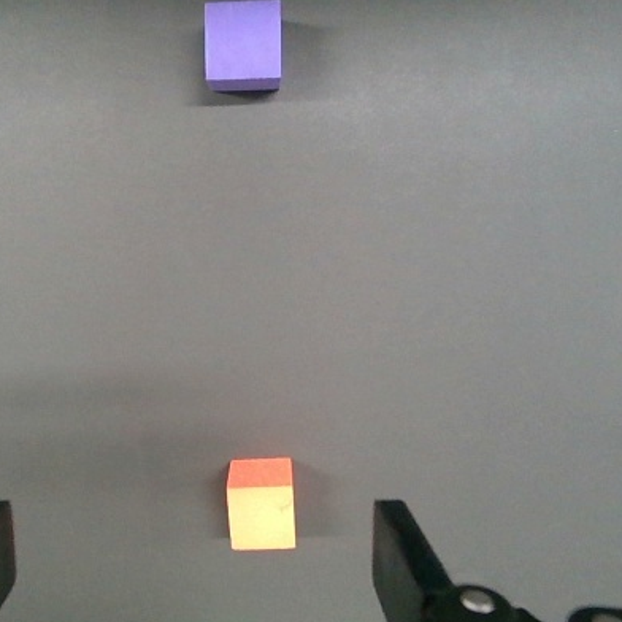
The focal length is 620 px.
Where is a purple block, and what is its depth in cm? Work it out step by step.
Pixel: (240, 29)
Edge pixels: (205, 46), (280, 46)
Span in pixels = 280 - 205 = 75 px
Actual span ~ 6.0 cm
Depth = focal length * actual span / span in pixels = 620 * 6.0 / 75 = 49.6 cm
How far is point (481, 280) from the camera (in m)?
0.565
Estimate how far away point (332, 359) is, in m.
0.590
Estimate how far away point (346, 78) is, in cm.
54.2
